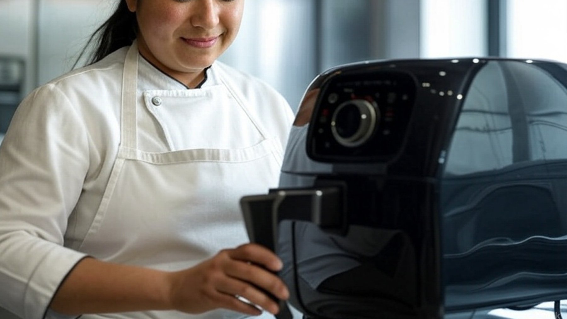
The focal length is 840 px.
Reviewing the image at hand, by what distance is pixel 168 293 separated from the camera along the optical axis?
727 mm

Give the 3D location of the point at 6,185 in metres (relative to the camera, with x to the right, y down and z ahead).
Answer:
(-0.28, 0.03, 0.84)

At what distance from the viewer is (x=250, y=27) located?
3.33 m

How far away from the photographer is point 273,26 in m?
3.38

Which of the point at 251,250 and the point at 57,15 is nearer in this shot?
the point at 251,250

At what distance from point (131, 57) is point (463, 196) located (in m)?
0.46

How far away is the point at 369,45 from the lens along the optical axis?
340cm

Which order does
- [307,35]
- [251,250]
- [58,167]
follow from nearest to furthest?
[251,250] → [58,167] → [307,35]

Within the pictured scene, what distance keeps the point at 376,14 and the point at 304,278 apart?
2772mm

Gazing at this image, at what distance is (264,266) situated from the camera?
66 cm

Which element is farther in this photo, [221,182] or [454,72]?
[221,182]

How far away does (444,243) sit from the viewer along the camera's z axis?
0.66 m

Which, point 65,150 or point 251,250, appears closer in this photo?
point 251,250

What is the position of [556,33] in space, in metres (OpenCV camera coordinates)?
(0.80, -0.37, 2.47)

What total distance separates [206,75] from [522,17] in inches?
76.7

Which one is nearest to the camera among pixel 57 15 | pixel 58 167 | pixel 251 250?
pixel 251 250

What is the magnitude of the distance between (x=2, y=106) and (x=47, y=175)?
6.82 feet

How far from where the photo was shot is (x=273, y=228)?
0.64 meters

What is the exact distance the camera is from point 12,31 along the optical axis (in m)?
2.77

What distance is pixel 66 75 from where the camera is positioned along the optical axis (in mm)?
940

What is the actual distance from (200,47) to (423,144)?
37 cm

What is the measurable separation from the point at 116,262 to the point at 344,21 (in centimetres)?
271

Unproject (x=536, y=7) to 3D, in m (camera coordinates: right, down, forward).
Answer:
(0.79, -0.47, 2.63)
